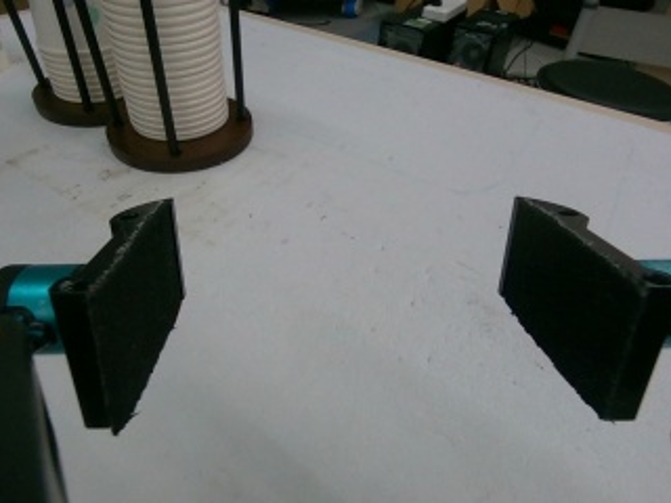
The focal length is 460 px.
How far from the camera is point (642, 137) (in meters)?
0.387

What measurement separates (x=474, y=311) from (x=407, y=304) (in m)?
0.033

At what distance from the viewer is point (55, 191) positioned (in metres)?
0.276

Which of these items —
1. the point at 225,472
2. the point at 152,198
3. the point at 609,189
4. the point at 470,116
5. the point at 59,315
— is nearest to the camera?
the point at 59,315

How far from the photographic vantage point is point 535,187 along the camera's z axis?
32.1 cm

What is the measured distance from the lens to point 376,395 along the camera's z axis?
19.4 centimetres

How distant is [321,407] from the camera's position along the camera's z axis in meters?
0.187

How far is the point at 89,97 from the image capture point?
333mm

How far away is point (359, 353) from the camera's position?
8.21 inches

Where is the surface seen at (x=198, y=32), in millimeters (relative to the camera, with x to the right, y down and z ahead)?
(-85, -135, 275)

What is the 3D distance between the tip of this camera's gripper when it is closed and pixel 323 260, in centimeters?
13.9

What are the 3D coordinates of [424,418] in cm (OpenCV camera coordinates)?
(3.6, 6.8, 18.8)

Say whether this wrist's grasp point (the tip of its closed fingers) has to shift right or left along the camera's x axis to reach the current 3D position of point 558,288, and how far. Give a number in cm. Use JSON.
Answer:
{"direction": "right", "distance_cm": 4.5}

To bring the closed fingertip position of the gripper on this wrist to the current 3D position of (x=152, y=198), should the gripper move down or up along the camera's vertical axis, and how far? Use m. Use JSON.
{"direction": "up", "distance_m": 0.042}

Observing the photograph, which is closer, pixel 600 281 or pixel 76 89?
pixel 600 281

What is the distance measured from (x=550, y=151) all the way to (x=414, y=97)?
12.6 cm

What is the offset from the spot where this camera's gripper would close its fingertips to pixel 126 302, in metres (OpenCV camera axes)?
(-0.040, 0.001, -0.031)

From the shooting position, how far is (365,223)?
0.915 ft

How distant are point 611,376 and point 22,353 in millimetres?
95

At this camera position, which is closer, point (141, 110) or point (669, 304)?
point (669, 304)

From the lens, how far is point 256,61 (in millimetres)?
456

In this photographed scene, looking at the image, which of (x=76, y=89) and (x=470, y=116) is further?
(x=470, y=116)

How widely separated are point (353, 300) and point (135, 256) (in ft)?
0.507

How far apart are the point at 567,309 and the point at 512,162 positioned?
10.83 inches

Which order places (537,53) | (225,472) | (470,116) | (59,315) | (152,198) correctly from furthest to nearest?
(537,53), (470,116), (152,198), (225,472), (59,315)

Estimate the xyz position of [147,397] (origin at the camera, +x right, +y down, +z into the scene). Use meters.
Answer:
(-0.078, 0.060, 0.183)
